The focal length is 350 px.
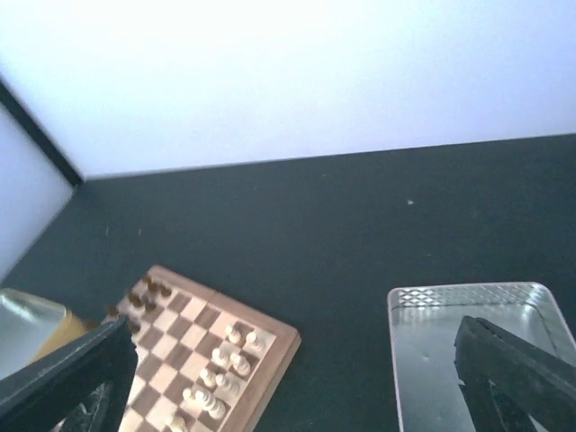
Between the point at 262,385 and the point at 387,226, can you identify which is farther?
the point at 387,226

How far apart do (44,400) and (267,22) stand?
63.8 centimetres

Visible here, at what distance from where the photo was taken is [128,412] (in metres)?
0.423

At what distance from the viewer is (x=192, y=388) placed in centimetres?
42.5

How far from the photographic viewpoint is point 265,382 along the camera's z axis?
40.8 centimetres

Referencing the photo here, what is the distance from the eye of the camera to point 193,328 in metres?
0.483

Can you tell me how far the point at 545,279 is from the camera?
1.436ft

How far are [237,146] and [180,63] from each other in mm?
204

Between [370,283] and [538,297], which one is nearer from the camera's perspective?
[538,297]

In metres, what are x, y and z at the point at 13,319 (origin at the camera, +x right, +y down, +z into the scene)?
(-0.473, 0.178, 0.607)

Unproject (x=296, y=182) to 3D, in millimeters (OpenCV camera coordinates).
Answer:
(24, -68, 691)

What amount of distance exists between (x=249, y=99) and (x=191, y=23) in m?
0.167

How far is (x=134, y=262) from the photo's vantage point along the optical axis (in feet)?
2.109

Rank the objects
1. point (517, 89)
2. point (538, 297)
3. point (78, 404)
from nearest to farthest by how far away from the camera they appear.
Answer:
point (78, 404) < point (538, 297) < point (517, 89)

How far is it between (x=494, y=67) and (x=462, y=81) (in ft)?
0.165

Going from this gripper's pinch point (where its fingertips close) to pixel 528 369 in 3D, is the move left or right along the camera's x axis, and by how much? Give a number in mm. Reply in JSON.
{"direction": "right", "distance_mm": 43}

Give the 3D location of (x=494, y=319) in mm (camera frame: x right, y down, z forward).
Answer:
(250, 122, 415)

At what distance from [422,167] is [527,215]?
185 mm

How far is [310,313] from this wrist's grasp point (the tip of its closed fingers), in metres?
0.402

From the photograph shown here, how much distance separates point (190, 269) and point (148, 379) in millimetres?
193

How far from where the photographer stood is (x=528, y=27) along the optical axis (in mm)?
525

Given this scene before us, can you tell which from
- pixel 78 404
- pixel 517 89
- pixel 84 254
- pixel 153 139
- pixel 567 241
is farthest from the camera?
pixel 153 139

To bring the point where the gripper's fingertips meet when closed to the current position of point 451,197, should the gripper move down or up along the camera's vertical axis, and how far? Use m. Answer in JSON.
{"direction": "up", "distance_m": 0.065}

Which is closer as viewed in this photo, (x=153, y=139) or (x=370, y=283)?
(x=370, y=283)

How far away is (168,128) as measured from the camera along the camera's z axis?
793mm

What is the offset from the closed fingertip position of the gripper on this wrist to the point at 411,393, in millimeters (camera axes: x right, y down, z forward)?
(137, 160, 287)

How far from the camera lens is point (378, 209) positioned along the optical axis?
0.589 metres
